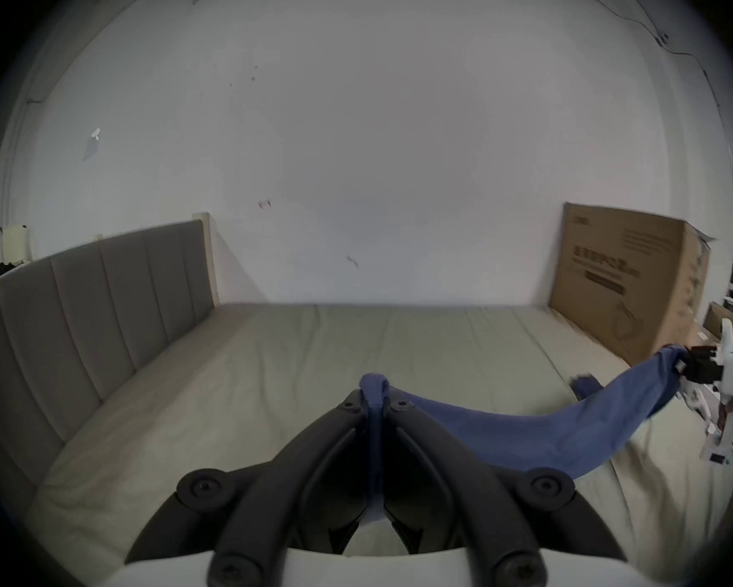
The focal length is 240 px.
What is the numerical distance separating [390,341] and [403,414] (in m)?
0.58

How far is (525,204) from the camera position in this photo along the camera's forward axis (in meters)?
0.80

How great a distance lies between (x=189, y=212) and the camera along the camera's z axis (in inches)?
31.45

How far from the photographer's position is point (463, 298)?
0.93m

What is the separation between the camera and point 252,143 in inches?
28.67

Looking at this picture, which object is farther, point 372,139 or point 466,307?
point 466,307

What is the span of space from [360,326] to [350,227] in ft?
1.18

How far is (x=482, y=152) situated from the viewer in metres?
0.74

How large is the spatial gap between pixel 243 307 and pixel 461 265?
34.57 inches

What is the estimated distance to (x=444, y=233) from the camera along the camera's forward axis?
84.7cm

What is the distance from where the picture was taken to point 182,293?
2.163 ft

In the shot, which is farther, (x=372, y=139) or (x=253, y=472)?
(x=372, y=139)

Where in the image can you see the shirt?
[538,433]

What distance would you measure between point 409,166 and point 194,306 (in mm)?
922

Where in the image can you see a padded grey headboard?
(80, 310)

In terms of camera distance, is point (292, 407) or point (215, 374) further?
point (215, 374)

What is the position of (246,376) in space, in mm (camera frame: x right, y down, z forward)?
(-274, 189, 481)

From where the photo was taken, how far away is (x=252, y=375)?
0.49 m

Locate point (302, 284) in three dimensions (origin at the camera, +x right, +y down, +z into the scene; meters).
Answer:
(-0.247, -0.036, 0.910)
